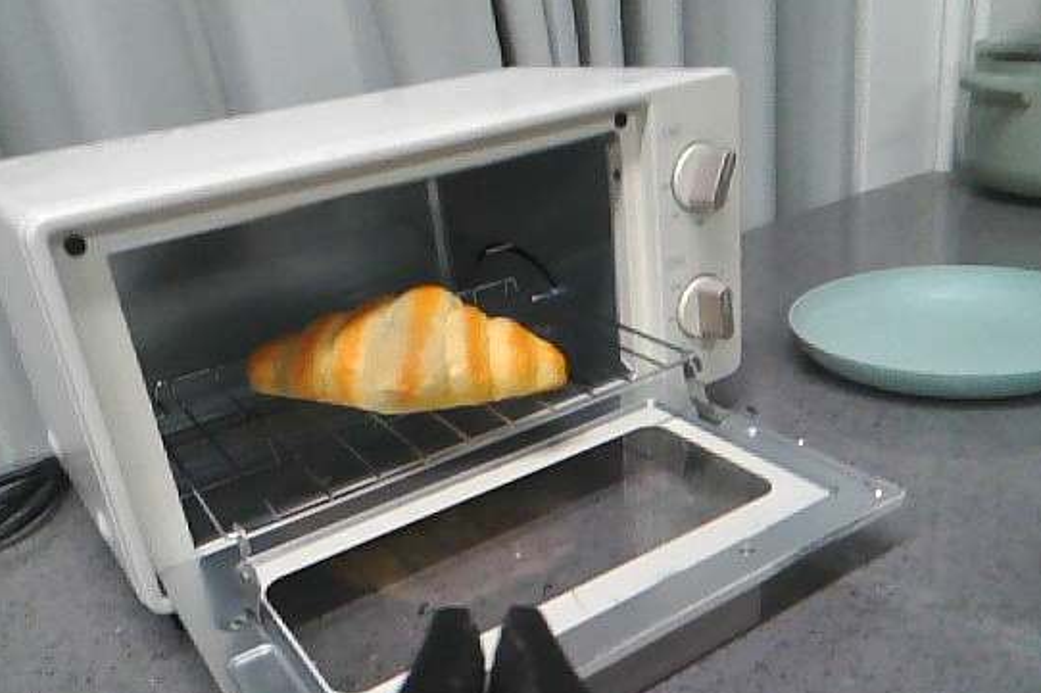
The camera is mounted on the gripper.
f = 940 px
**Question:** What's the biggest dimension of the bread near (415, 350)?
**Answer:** About 143 mm

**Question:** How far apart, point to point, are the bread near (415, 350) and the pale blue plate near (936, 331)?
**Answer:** About 395 mm

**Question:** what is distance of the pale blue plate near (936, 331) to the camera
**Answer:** About 636 mm

